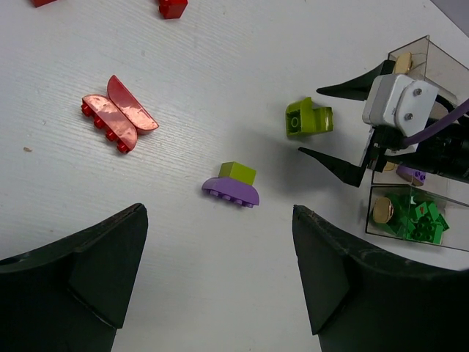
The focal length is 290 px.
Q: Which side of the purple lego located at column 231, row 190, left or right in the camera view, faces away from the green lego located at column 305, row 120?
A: left
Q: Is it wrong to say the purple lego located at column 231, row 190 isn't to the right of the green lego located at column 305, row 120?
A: no
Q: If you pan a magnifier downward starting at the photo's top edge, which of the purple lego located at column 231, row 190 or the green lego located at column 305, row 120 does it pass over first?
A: the green lego
